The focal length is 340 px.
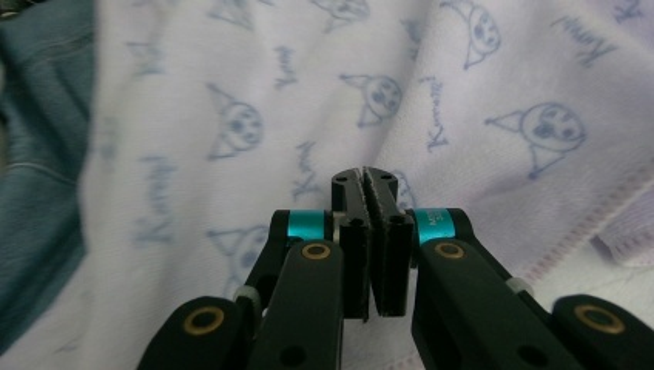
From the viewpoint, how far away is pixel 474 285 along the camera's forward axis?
61 millimetres

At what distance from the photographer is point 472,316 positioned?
0.054m

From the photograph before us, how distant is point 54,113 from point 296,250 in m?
0.271

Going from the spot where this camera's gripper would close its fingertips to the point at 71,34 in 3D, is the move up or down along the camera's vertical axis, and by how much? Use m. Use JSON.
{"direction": "up", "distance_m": 0.125}

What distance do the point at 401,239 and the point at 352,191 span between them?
0.90 inches

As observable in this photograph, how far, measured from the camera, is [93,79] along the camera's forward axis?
259 mm

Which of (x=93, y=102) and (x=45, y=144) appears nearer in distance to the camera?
(x=45, y=144)

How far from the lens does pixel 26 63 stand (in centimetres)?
25.4

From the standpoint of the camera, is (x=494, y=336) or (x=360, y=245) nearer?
(x=494, y=336)

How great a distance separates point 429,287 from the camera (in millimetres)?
69

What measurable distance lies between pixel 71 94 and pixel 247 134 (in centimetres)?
18.7

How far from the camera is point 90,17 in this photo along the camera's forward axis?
0.879ft

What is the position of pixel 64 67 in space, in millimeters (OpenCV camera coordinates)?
(-203, -91, 257)

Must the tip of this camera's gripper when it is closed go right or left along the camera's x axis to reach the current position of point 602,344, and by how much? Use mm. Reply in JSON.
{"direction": "right", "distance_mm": 32}

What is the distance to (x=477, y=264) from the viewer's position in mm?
67

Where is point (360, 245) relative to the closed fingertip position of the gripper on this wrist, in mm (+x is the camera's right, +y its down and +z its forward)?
(-1, 9, -30)

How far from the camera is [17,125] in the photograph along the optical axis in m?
0.214

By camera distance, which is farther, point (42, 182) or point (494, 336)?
point (42, 182)

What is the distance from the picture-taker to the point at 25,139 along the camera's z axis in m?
0.212

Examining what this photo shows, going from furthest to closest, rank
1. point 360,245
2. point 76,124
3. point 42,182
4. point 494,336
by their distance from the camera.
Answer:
point 76,124 → point 42,182 → point 360,245 → point 494,336

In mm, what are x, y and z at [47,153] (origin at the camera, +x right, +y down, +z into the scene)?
(-184, -21, 219)

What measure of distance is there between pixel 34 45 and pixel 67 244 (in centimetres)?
16.5

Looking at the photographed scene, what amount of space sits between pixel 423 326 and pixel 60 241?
231 mm

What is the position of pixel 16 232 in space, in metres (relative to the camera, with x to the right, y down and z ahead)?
(-0.178, 0.027, 0.191)

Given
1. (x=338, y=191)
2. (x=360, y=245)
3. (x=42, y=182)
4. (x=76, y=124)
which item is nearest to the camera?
(x=360, y=245)

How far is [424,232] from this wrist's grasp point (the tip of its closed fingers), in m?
0.032

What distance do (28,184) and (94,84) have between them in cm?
9.6
